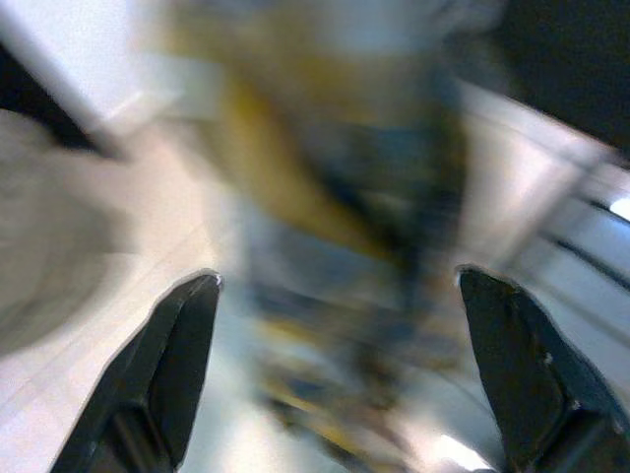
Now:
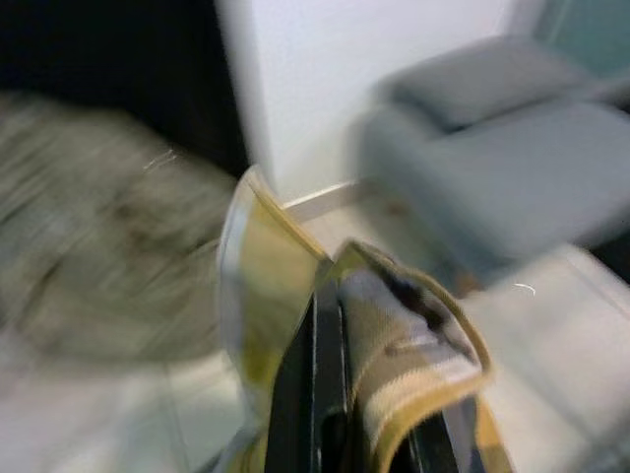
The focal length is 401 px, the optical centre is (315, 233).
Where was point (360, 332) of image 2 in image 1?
on the gripper
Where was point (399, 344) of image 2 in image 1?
moved
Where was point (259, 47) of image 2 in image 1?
out of view
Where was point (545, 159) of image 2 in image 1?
out of view
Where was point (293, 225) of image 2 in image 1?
moved
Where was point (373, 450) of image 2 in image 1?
moved
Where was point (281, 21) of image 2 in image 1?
out of view
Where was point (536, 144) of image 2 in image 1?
out of view
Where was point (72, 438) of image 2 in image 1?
out of view
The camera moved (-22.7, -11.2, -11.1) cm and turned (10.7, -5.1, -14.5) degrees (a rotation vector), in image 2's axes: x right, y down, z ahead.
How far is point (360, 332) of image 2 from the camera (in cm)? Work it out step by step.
Match in image 1: it moves with the camera, so can't triangulate
Depth ≈ 8.2 cm
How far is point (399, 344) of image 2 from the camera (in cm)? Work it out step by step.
Match in image 1: it moved, so can't triangulate
Depth ≈ 7.7 cm
